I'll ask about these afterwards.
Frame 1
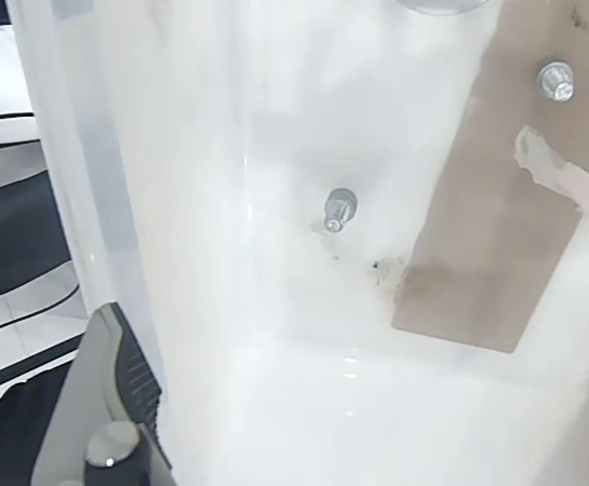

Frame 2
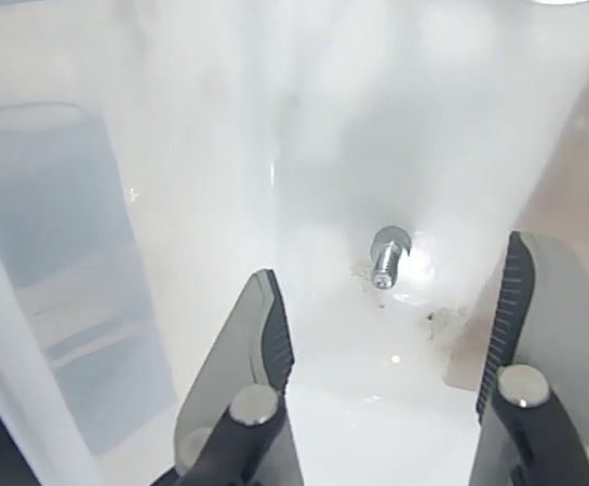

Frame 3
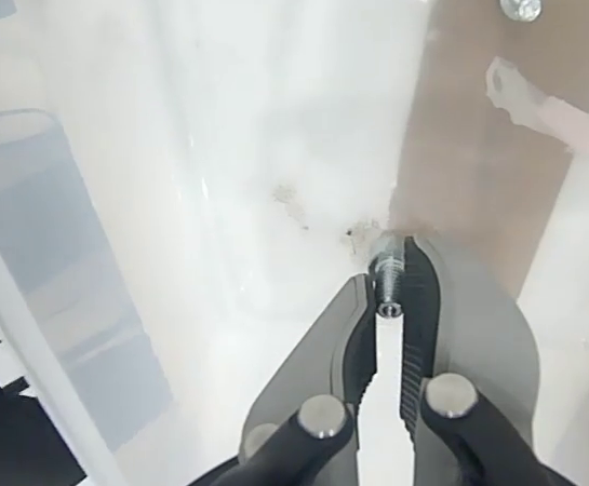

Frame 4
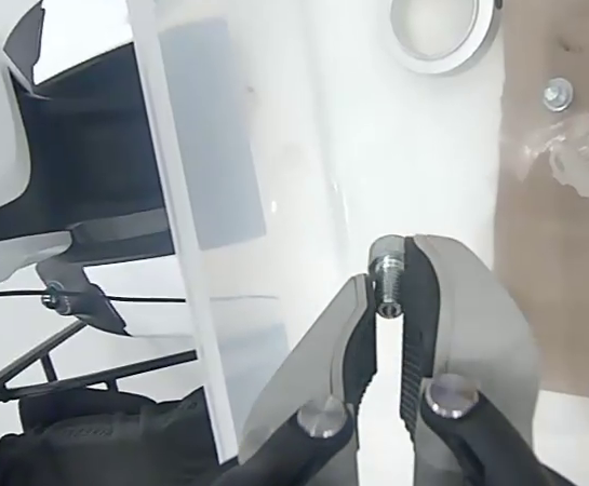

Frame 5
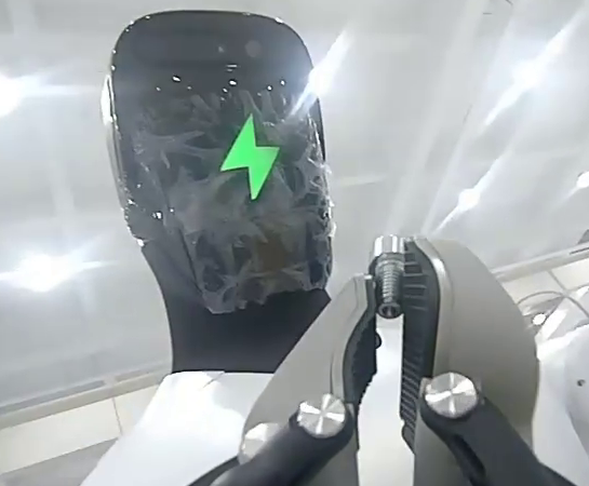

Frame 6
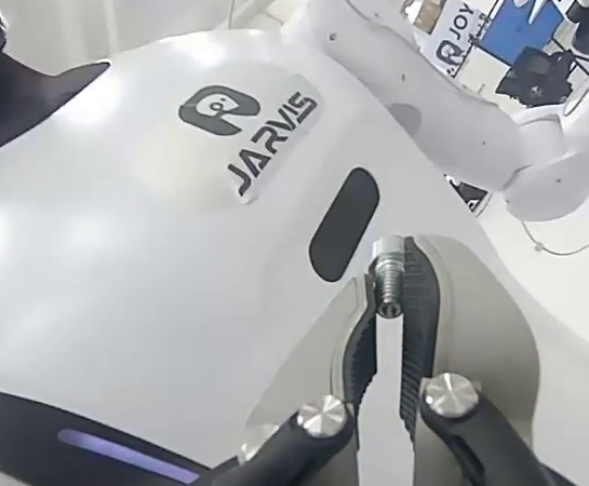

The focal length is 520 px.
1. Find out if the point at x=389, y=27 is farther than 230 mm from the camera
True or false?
True
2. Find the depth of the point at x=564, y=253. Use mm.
2438
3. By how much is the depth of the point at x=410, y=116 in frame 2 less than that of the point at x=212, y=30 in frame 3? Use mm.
32
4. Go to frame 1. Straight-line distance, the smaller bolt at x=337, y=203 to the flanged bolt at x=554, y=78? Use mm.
93
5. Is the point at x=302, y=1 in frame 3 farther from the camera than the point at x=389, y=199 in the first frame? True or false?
False
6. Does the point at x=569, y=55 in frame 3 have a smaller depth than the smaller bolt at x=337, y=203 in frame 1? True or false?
True
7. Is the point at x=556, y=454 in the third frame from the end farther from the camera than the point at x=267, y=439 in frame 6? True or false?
True
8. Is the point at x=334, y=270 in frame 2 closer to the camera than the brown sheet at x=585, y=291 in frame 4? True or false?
True
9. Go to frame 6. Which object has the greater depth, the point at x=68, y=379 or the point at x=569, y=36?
point at x=569, y=36
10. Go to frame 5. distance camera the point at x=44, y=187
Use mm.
3993
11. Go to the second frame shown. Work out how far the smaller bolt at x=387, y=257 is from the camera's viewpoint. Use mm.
164
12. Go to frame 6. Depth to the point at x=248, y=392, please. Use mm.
211
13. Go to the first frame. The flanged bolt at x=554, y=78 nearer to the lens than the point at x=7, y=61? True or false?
True
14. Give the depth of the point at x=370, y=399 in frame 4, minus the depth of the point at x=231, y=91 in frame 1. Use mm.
76
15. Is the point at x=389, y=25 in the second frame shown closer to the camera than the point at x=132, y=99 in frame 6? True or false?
True
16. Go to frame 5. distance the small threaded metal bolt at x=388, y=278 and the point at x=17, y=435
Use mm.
5455
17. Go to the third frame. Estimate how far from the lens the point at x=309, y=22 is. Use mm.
168
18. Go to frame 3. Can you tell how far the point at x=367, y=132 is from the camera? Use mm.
186
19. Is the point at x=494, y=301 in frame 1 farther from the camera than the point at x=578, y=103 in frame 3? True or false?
True
